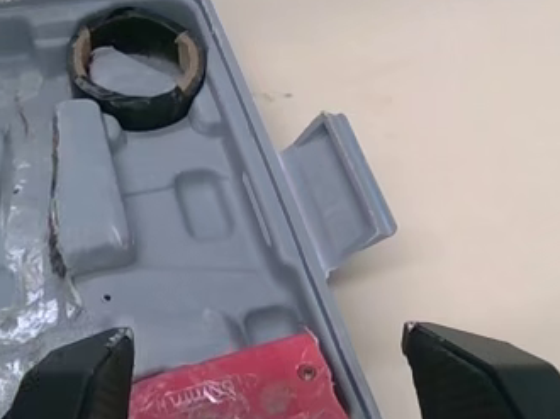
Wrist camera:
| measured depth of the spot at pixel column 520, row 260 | 20.8 cm |
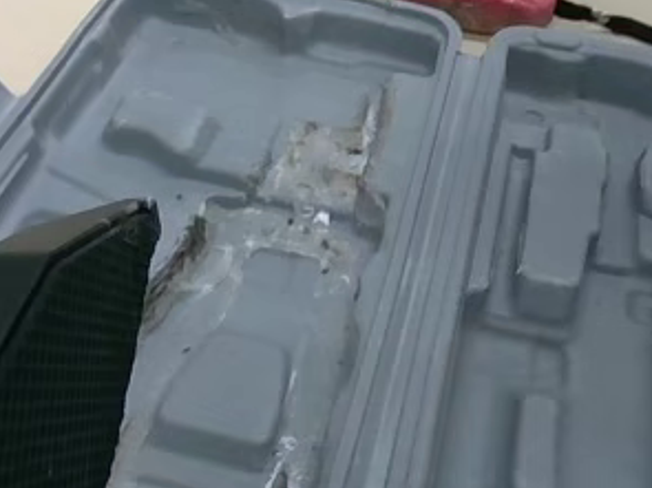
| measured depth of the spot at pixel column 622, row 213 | 24.3 cm |
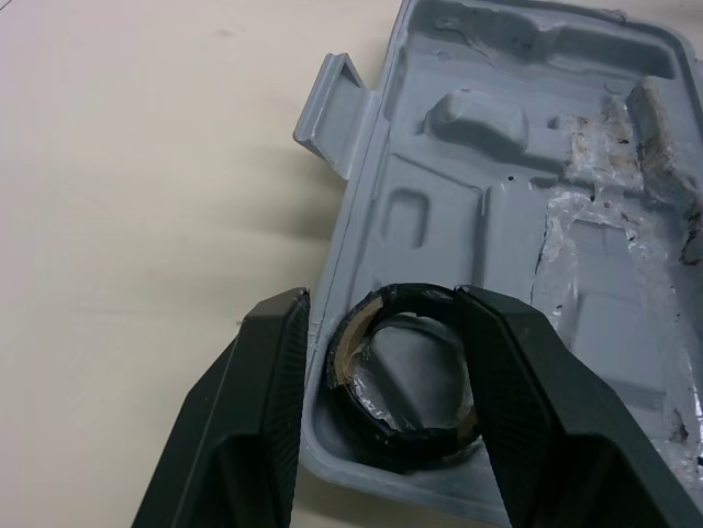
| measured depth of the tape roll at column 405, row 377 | 11.2 cm |
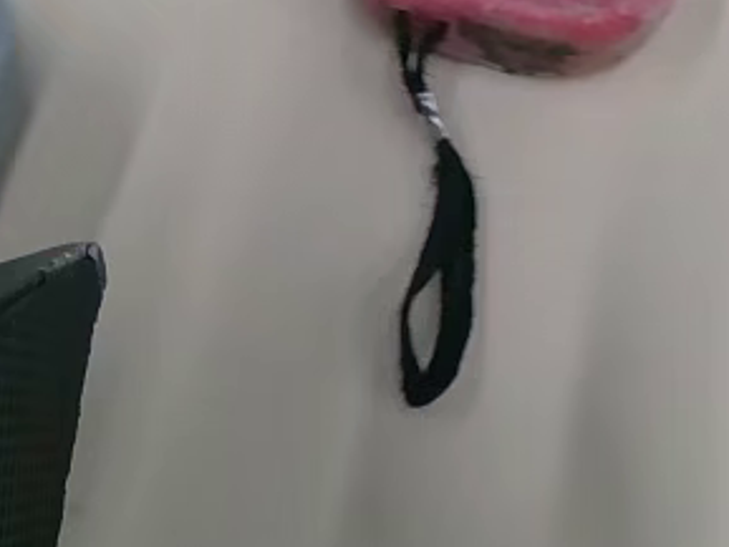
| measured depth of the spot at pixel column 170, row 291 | 15.6 cm |
